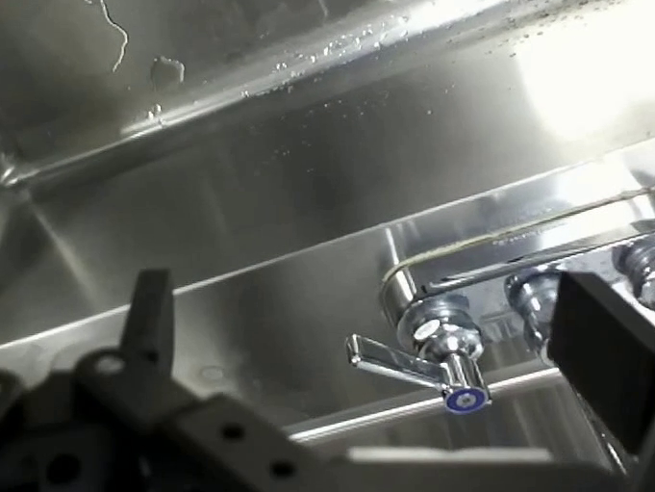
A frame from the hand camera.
What's the distance to the blue-marked handle located at 459,369 from the camera position (centimetres)? Round it.
Answer: About 36 cm.
Can you tell how far the spot at 647,121 is from the camera (centimetres)? Round it.
Answer: Somewhere near 34 cm.
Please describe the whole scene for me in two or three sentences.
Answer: The camera looks at a shiny stainless steel sink, tilted in the frame, with water droplets on its upper part. A chrome faucet fixture is mounted on the metal at the right, with a lever handle that has a blue-marked end. Dark, blurry gripper parts fill the lower left and reach in at the right edge.
What is the depth value of the spot at 260,117 (centimetres)? Round it.
Answer: I'd estimate 44 cm.
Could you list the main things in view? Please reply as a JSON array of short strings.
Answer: ["stainless steel sink", "chrome faucet fixture", "lever handle", "water droplets", "black gripper parts"]
what is distance of the spot at 44,223 to the camera
[centimetres] Round it.
Answer: Approximately 43 cm.
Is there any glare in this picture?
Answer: Yes, bright glare at the upper right.
